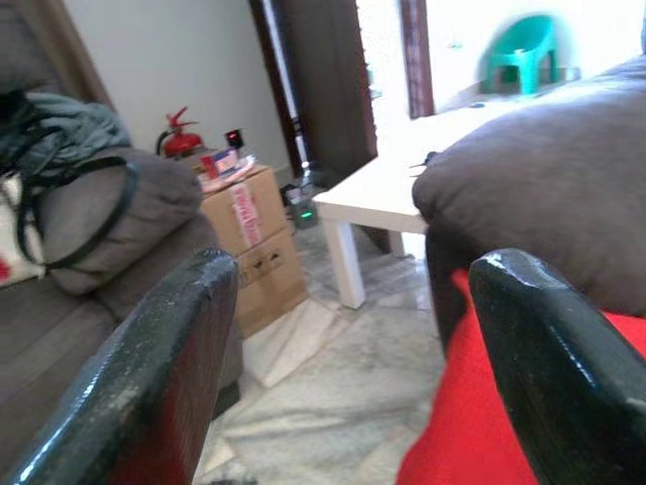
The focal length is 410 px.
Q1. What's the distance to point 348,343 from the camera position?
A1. About 1076 mm.

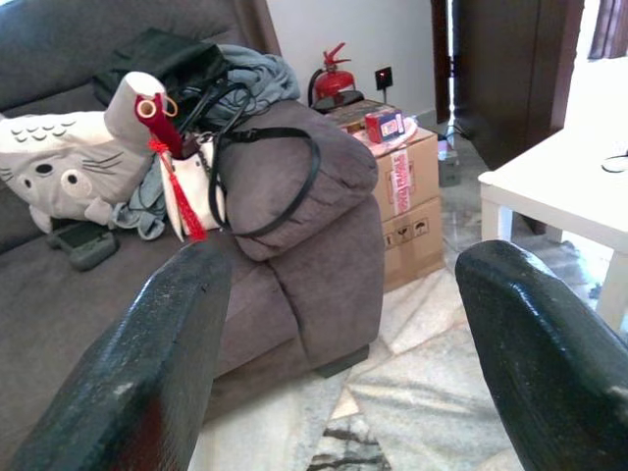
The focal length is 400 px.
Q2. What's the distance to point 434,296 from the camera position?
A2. About 1133 mm.

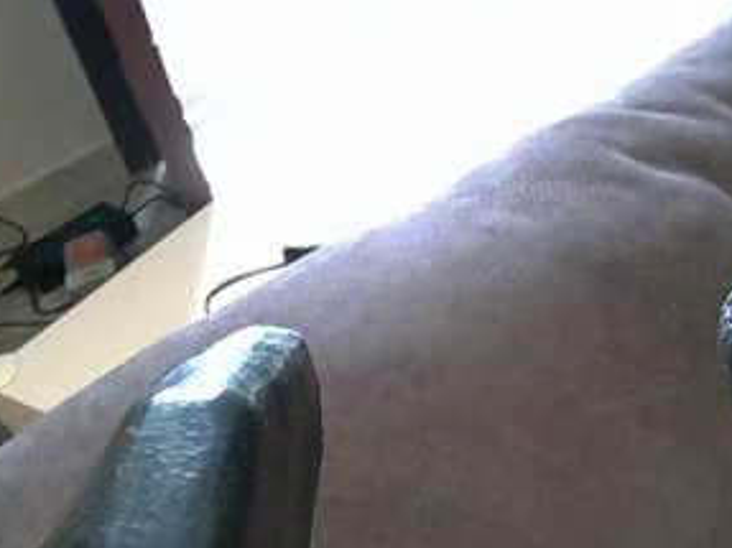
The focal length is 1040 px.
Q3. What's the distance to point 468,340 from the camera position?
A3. About 423 mm.

